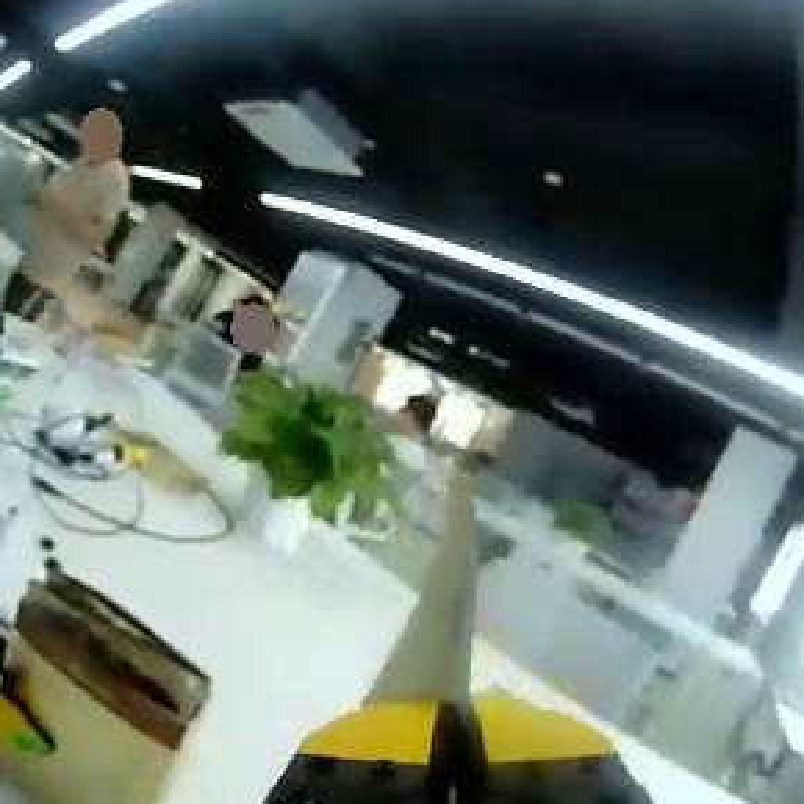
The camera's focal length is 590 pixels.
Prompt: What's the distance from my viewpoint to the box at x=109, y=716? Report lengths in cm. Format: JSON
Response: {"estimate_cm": 25.7}

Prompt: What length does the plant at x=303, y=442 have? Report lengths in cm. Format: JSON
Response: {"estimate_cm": 32.3}

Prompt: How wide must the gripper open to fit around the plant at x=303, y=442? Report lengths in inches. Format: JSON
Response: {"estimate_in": 7.9}

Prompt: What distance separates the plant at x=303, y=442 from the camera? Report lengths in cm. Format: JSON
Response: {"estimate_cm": 99.1}

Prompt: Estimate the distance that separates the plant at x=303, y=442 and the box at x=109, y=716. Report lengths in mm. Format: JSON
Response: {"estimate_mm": 749}

